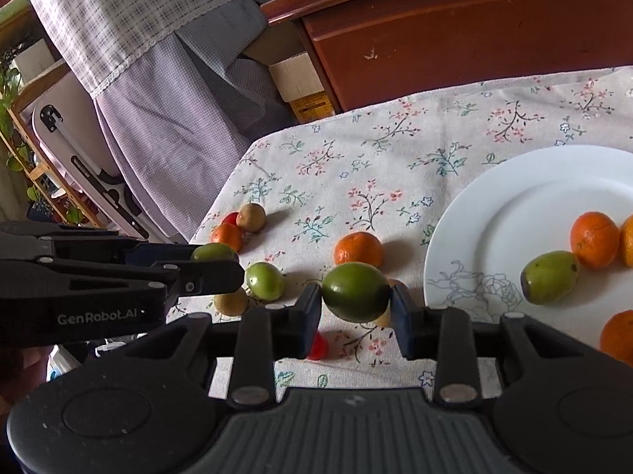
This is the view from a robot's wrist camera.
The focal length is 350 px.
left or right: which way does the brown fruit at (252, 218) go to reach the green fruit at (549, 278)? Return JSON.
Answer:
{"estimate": "right"}
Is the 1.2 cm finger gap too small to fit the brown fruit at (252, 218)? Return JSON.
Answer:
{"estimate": true}
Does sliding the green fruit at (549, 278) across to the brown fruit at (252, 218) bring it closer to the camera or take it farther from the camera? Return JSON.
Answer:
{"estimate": "farther"}
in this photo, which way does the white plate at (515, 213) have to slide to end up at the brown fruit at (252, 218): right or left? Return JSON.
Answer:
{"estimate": "left"}
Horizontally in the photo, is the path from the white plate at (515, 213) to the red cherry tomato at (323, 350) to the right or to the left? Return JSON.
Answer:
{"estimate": "left"}
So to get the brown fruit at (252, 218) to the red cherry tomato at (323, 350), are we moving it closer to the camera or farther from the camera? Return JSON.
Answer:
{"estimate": "closer"}
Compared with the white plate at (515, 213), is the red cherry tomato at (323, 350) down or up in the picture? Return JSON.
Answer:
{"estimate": "down"}
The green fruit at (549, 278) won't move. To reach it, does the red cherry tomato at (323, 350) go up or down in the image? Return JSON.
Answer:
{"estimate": "up"}
